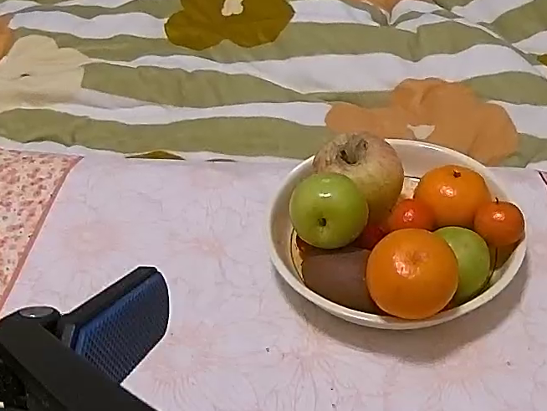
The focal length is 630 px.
The breadth of the green apple at column 330, row 213 is about 55 millimetres.
To fit around the orange at column 414, row 266, the fingers should spread 59 millimetres.
